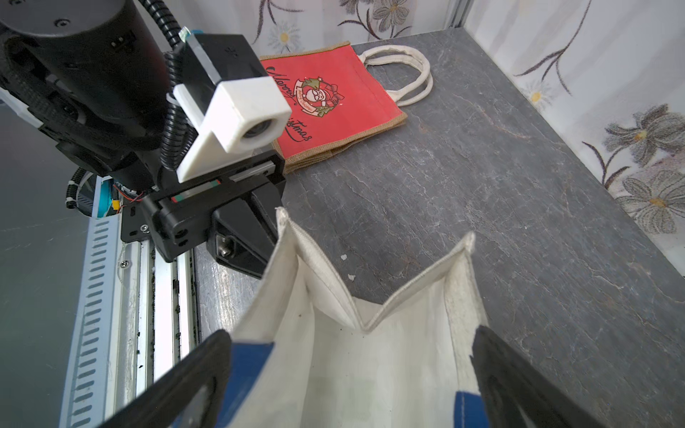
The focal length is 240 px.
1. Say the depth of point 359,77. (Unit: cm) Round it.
~51 centimetres
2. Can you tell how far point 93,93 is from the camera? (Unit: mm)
~158 millimetres
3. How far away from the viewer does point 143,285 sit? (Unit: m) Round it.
~0.33 metres
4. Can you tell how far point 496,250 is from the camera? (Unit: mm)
~383 millimetres
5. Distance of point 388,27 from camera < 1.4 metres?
yep
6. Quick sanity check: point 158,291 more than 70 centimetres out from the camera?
nope
